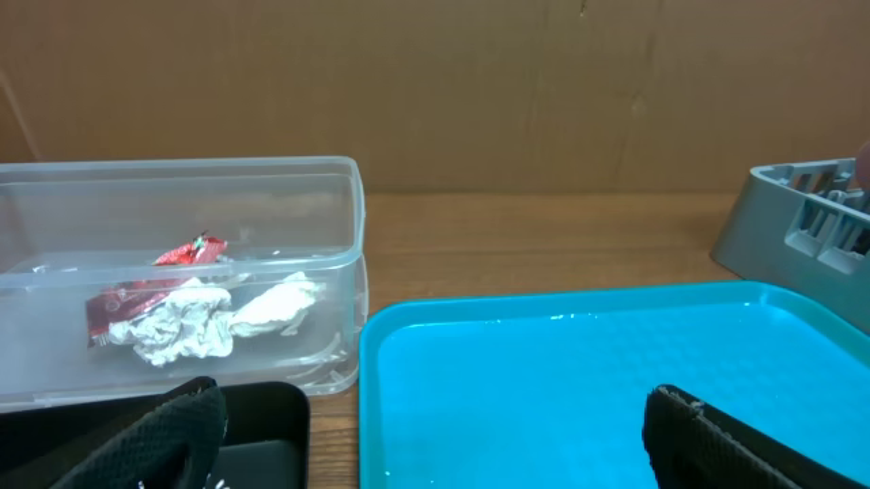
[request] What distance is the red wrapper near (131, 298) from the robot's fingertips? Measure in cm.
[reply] Distance from the claw tips to the red wrapper near (131, 298) is estimated at 25.5 centimetres.
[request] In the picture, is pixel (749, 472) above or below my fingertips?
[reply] In the picture, pixel (749, 472) is below the fingertips.
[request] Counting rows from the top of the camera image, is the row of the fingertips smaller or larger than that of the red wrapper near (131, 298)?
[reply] The row number is larger for the fingertips.
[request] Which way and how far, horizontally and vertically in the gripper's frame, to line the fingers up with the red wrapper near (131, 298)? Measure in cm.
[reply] The alignment correction needed for the red wrapper near (131, 298) in the gripper frame is 18.7 centimetres to the left and 7.4 centimetres down.
